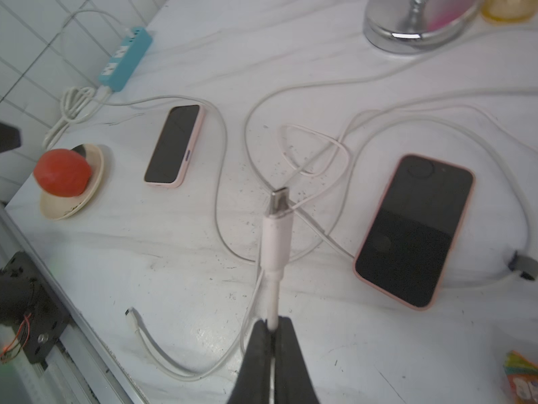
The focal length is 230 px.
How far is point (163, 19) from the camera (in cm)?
59.3
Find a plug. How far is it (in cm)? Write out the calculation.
Pixel: (116, 73)
Opposite edges: (108, 86), (144, 29)
Size in pixels = √((144 - 108)² + (86 - 29)²) = 67 px
True size ≈ 16.0 cm
Depth = focal length × true size / size in pixels = 230 × 16.0 / 67 = 54.9 cm
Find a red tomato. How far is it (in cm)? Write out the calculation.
Pixel: (63, 170)
Opposite edges: (52, 193), (73, 151)
Size in pixels = √((73 - 52)² + (193 - 151)²) = 47 px
True size ≈ 7.8 cm
Depth = focal length × true size / size in pixels = 230 × 7.8 / 47 = 38.2 cm
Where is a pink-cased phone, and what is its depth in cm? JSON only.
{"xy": [421, 309], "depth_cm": 21.1}
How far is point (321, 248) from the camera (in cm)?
26.6
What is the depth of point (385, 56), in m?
0.34
